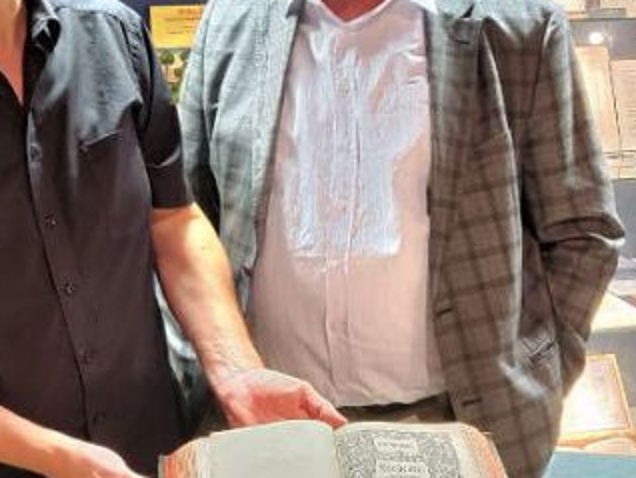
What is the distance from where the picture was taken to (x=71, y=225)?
143 centimetres

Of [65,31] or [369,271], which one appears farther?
[369,271]

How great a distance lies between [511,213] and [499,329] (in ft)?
0.69

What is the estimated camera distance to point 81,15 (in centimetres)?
152

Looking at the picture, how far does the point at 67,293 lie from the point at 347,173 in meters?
0.58

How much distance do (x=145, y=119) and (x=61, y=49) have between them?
0.18 meters

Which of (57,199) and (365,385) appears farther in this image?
(365,385)

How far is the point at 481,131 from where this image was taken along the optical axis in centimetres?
176

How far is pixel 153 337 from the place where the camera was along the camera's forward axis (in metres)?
1.60

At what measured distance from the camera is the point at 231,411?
1.44 metres

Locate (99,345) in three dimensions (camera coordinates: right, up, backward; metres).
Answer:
(-0.33, -0.16, -1.49)

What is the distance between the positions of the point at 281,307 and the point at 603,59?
134 cm

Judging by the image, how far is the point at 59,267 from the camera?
142 centimetres

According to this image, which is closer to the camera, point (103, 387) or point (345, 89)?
point (103, 387)

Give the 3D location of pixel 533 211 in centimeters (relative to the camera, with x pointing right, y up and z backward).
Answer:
(41, 5, -186)

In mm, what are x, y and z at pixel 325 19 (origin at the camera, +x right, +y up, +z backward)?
(13, 416, -1841)

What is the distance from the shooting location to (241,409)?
55.6 inches

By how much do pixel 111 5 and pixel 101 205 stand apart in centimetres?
35

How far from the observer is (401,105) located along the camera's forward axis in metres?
1.78

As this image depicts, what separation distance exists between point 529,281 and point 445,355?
0.81 ft

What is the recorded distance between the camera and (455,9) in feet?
5.84
